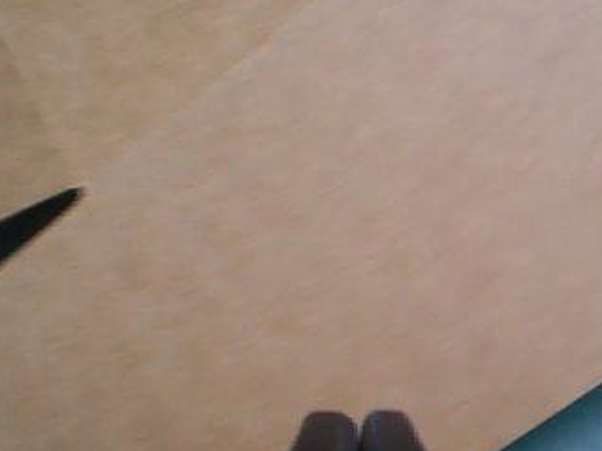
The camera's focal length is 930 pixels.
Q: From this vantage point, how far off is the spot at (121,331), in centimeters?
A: 19.7 cm
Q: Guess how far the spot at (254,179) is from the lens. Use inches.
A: 7.4 in
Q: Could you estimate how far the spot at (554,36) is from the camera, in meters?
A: 0.176 m
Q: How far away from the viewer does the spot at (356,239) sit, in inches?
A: 7.3 in
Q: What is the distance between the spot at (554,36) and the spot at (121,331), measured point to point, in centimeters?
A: 10.6 cm
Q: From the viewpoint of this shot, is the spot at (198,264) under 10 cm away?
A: No
